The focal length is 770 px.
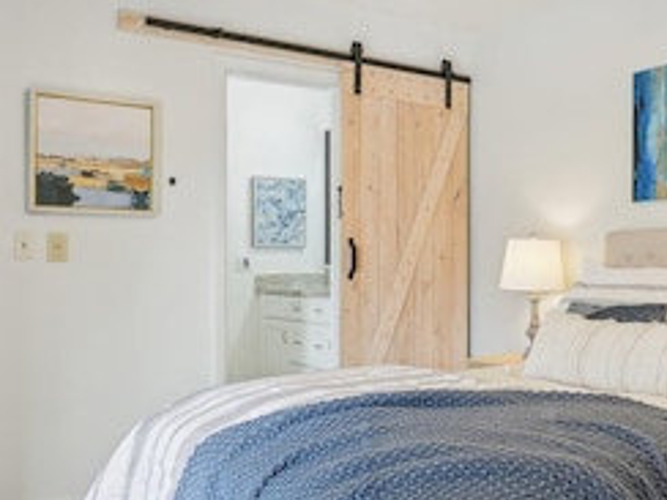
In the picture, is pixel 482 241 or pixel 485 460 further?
pixel 482 241

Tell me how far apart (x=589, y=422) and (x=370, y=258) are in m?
2.74

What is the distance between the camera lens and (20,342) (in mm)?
3654

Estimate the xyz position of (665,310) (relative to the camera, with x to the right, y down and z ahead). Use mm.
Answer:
(1257, 226, 2724)

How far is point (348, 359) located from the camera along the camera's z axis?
13.9 feet

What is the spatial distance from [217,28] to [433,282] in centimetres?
177

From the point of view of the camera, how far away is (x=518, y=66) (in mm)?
4298

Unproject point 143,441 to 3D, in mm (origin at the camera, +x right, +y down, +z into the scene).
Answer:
(-505, 541, 2323)

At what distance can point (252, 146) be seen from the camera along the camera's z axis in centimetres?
630

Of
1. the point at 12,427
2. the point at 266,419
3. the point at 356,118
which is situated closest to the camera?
the point at 266,419

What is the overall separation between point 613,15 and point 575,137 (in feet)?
2.08

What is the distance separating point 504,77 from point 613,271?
1.64 meters

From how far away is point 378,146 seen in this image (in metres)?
4.36

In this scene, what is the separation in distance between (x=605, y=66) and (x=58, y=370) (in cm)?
291

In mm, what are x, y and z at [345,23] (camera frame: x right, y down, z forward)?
(104, -1229, 4322)

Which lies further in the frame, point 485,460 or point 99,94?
point 99,94

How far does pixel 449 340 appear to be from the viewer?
15.0 ft

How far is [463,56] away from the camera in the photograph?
4.66 meters

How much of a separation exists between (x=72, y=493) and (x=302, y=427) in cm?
228

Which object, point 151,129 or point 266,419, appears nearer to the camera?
point 266,419

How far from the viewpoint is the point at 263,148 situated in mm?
6331

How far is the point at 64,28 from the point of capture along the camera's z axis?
376 centimetres

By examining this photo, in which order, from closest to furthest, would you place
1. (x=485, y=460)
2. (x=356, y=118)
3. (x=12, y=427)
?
(x=485, y=460) < (x=12, y=427) < (x=356, y=118)
